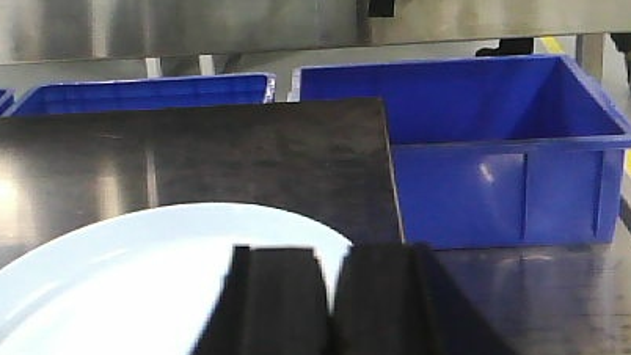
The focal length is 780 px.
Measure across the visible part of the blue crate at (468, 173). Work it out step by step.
True size ≈ 29.9 cm
Edge pixels: (462, 60), (472, 247)
Size in pixels = √((472 − 462)² + (247 − 60)²) = 187 px
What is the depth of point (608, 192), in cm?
110.2
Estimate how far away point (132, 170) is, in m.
0.49
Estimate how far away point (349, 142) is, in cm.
51.0
